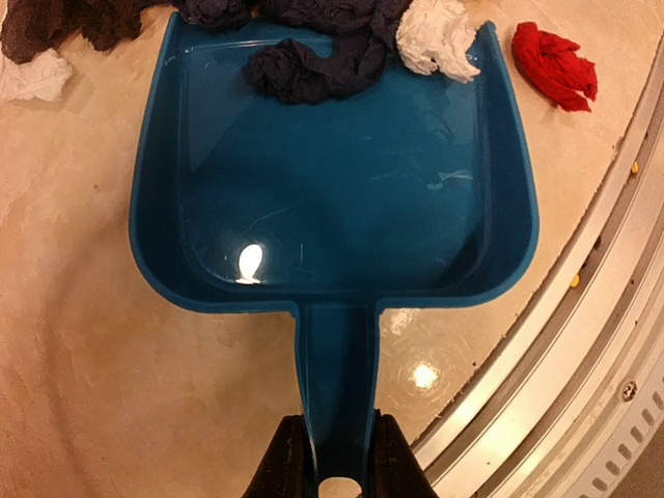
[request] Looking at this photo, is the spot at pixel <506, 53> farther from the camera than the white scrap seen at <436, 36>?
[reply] Yes.
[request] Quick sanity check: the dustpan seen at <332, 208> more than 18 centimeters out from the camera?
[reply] No.
